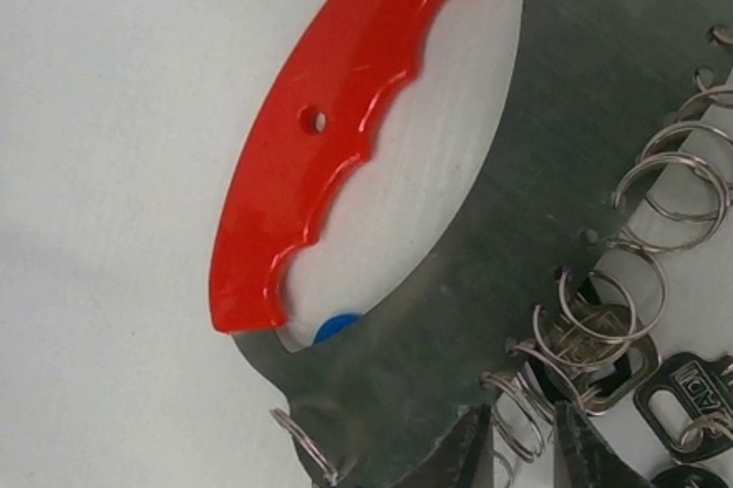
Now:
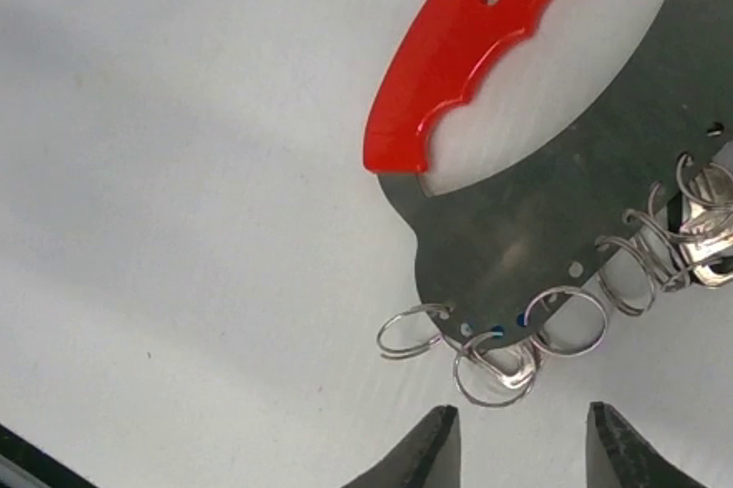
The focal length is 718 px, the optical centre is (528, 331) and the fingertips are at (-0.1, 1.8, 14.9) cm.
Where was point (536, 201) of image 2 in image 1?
[408, 343]
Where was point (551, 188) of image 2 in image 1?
[421, 326]
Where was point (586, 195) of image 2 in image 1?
[460, 329]
